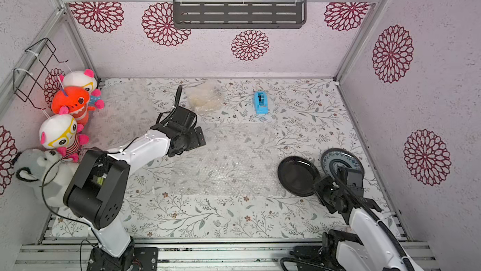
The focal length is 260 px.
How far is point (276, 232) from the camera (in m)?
0.812
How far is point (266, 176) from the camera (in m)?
0.927
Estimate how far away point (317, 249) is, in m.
0.770
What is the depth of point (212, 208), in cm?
85.7
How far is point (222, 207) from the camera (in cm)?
86.2
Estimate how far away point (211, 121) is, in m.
1.088
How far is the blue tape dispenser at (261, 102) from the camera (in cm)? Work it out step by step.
Real size ≈ 11.0 cm
Endpoints: (261, 90), (261, 115)
Apparent size = 115 - 90 = 25 px
Distance = focal length * real size / apparent size = 260 * 11.0 / 25 = 114.4 cm
